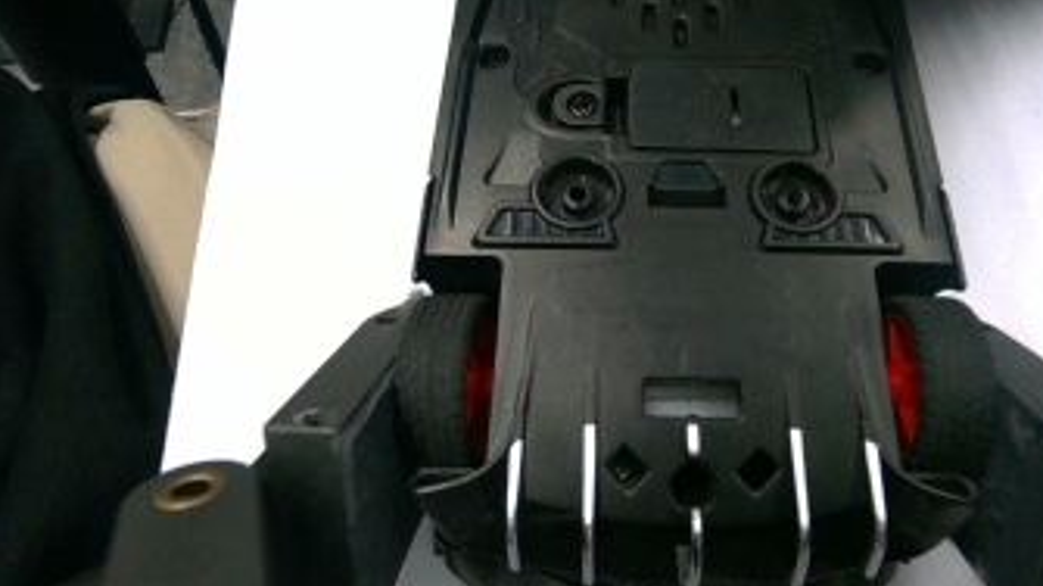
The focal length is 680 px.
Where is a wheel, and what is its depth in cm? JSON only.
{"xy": [446, 353], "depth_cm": 7.3}
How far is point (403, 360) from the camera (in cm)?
7.4
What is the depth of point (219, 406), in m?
0.108
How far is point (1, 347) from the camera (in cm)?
18.8
